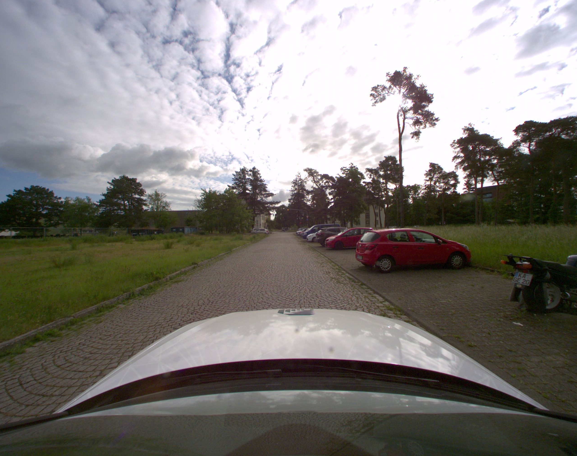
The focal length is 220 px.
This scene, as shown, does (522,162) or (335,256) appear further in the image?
(522,162)

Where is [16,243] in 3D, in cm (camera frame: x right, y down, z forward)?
(-2773, 153, 2307)

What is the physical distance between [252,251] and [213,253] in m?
2.79

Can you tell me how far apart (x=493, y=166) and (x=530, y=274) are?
183 ft

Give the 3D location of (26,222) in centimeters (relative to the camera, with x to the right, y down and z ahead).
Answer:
(-7726, -158, 6659)

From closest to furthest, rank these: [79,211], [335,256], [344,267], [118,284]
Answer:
[118,284] → [344,267] → [335,256] → [79,211]

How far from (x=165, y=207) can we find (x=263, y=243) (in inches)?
2528

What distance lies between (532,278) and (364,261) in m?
4.35

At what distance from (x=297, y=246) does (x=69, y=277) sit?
13.1 meters

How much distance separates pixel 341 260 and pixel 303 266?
262 cm

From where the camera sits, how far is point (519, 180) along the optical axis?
51.5m

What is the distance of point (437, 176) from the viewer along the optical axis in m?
70.5

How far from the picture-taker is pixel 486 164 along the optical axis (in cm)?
4341

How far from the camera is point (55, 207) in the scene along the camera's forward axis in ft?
239

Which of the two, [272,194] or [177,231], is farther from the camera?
[272,194]

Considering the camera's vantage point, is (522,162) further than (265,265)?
Yes

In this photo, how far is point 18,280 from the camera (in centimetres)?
671

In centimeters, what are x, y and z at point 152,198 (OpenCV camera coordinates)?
(-4548, -996, 7465)

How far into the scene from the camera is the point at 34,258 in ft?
42.2

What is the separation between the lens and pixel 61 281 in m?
6.57

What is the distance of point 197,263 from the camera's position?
32.3ft

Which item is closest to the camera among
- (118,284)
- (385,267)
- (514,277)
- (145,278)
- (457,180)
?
(514,277)

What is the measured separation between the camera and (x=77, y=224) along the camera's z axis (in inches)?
2755
